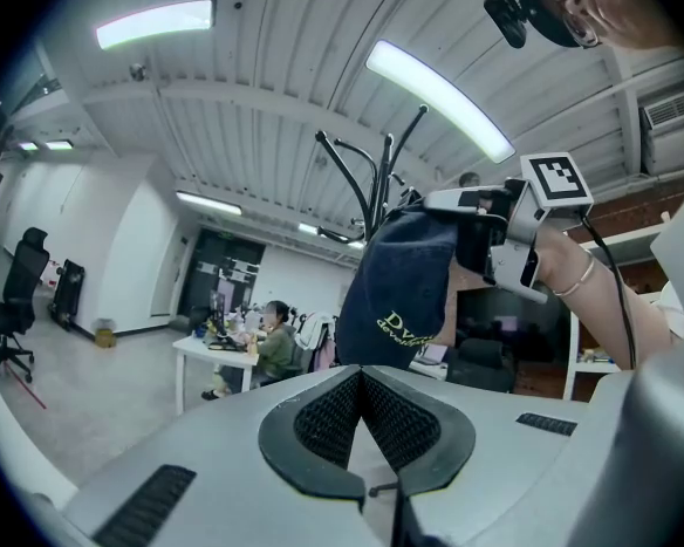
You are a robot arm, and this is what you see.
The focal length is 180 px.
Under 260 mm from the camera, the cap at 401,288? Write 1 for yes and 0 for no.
1
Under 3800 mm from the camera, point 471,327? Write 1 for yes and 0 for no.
1
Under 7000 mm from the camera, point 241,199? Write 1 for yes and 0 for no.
1
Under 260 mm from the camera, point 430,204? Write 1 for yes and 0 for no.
1
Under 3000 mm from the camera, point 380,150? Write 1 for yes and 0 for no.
1
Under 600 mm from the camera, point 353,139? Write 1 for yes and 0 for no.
0
